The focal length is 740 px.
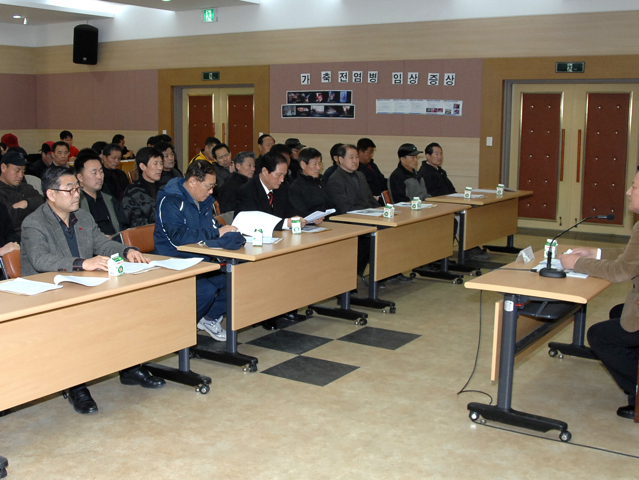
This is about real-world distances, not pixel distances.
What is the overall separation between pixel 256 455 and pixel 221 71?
9663mm

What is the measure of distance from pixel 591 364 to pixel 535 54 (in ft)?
19.6

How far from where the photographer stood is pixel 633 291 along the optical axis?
404 centimetres

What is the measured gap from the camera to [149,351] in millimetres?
4074

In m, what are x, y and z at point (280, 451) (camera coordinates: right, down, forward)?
(-0.19, 1.01, 3.53)

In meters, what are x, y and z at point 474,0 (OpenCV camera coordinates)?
(2.07, -3.21, 10.09)

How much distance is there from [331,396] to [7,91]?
1194cm

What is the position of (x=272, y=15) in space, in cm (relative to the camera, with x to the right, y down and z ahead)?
(-75, -355, 1166)

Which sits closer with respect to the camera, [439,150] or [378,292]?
[378,292]

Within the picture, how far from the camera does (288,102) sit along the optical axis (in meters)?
11.8

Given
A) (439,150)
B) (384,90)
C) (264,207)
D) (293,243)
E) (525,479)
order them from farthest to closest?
(384,90)
(439,150)
(264,207)
(293,243)
(525,479)

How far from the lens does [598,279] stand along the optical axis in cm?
399

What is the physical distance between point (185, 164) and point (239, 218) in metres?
8.44

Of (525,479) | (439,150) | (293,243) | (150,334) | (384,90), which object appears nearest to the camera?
(525,479)

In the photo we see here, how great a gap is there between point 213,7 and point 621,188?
6730 millimetres

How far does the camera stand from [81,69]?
44.9 ft

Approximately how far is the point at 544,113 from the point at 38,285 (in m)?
8.25

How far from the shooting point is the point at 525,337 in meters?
4.20

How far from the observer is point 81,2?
40.9 feet

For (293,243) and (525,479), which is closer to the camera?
(525,479)

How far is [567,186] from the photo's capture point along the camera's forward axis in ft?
33.8

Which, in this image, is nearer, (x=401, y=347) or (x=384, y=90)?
(x=401, y=347)

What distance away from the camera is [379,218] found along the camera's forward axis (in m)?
6.29
